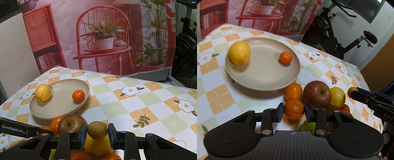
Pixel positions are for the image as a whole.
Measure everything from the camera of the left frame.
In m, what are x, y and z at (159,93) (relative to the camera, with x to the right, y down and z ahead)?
(0.187, 0.037, 0.341)

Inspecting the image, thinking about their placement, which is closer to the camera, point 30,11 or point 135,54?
point 30,11

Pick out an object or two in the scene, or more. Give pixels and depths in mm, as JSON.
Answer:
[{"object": "kiwi", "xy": [97, 130], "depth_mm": 129}]

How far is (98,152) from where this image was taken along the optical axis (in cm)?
17.1

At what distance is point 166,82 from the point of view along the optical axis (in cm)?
124.3

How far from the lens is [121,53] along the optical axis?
959mm

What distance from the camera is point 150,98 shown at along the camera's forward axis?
32.8 centimetres

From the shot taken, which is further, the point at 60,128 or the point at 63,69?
the point at 63,69

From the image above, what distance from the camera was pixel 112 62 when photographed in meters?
0.98

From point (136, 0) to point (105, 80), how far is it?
766 millimetres

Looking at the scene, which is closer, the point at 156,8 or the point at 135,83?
the point at 135,83

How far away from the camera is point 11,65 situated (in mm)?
1033

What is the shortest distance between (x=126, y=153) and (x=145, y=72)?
1128 mm

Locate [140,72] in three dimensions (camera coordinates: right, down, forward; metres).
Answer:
(0.385, -0.073, 1.087)

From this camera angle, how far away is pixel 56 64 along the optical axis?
0.86 metres

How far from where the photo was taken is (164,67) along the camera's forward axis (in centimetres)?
111.5

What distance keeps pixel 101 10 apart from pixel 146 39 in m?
0.44

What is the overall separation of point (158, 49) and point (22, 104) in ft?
3.65
